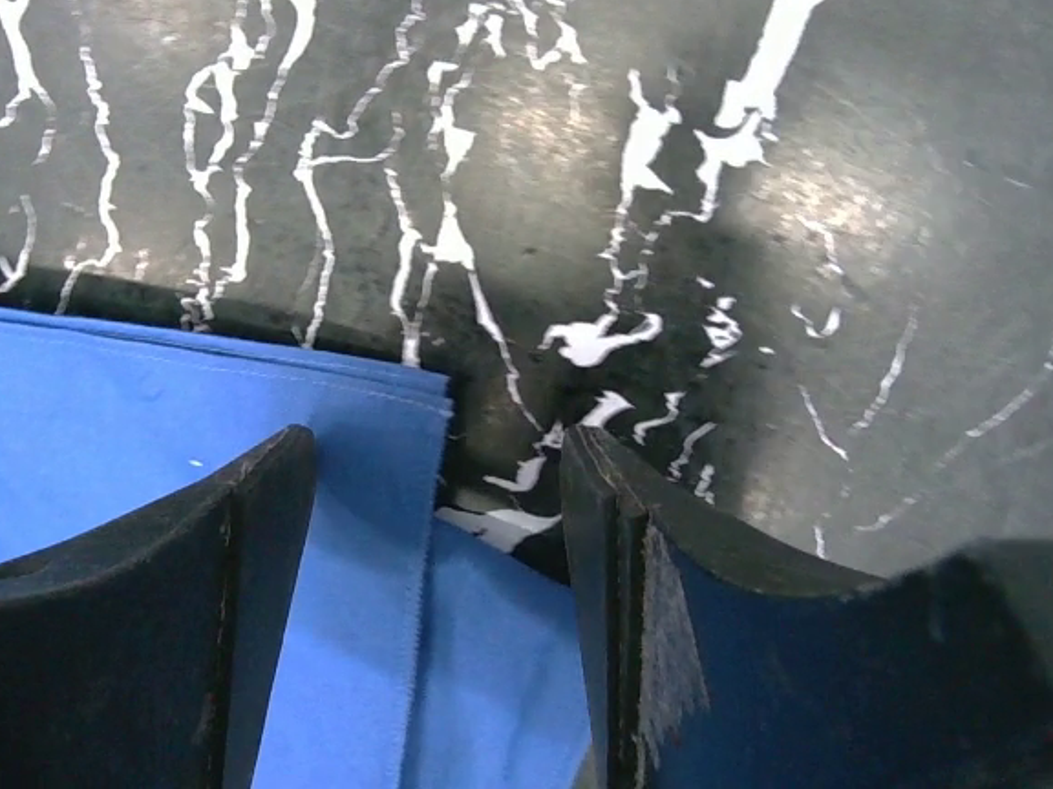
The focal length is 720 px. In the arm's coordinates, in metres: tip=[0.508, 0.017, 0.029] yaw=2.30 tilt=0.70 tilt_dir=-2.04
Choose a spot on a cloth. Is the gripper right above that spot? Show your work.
Cloth: pixel (37, 424)
Where the gripper would land: (439, 434)
Error right in the image ≈ -0.096 m
Error up in the image ≈ -0.004 m
Image right, in the arm's axes = (cos(yaw), sin(yaw)) = (cos(2.30), sin(2.30)) = (-0.666, 0.746)
Image up, in the arm's axes = (-sin(yaw), cos(yaw)) = (-0.746, -0.666)
Move = error right * image right + error up * image up = -0.096 * (-0.666, 0.746) + (-0.004) * (-0.746, -0.666) = (0.067, -0.069) m
Goal = tip + move = (0.508, 0.017) + (0.067, -0.069) = (0.575, -0.052) m
Distance to move = sqrt(0.067^2 + (-0.069)^2) = 0.096 m
Lined up (within 0.02 m)? 0.096 >= 0.02, so no
